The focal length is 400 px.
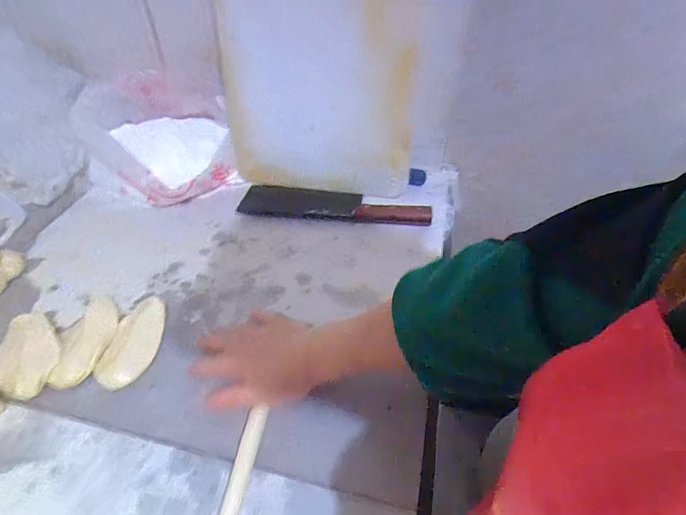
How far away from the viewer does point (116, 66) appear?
2.217 feet

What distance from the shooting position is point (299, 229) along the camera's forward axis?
0.592 m

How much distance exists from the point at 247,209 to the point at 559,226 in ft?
1.575

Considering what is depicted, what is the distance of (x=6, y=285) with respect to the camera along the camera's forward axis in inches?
20.83

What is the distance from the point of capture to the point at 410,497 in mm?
345

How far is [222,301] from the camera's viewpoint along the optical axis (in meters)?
0.509

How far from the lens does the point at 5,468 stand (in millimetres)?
365

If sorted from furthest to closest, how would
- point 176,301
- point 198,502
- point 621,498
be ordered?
point 176,301 → point 198,502 → point 621,498

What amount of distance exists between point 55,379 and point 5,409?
0.168 feet

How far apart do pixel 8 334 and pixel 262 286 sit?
0.941 ft

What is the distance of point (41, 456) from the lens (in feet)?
1.222

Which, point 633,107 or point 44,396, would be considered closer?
point 44,396

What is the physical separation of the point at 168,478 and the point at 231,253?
0.297 meters

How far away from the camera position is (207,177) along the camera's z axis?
64.2 cm

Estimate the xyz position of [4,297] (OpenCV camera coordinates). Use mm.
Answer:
(-439, 52, 516)

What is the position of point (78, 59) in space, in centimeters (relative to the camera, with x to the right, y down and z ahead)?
(-44.8, -33.5, 67.4)

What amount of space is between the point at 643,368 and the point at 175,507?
1.200 ft

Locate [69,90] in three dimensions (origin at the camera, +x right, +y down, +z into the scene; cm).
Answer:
(-48.6, -29.6, 70.8)

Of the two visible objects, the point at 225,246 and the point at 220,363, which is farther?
the point at 225,246

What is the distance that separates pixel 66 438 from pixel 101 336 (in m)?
0.110

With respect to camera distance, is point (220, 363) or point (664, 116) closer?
point (220, 363)

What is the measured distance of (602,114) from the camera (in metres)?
0.627

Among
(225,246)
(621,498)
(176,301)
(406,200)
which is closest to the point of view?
(621,498)
